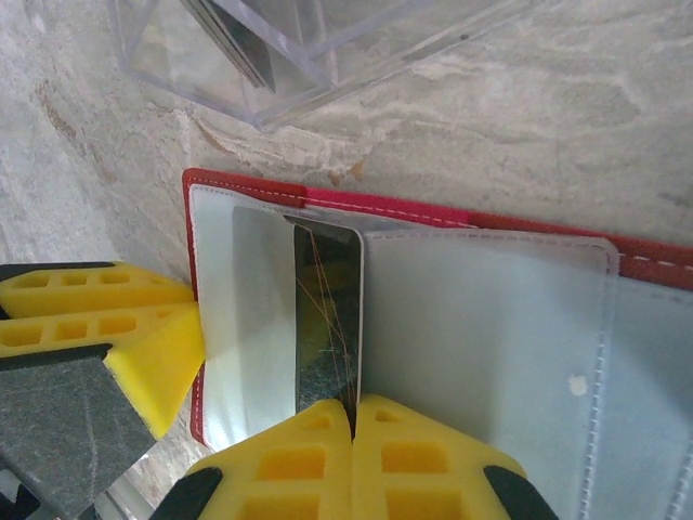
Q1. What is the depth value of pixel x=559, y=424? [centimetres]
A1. Roughly 7.8 cm.

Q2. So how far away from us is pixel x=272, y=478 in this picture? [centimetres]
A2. Roughly 7.1 cm.

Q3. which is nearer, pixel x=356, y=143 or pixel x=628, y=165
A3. Pixel x=628, y=165.

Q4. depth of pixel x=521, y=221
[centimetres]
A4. Roughly 7.8 cm.

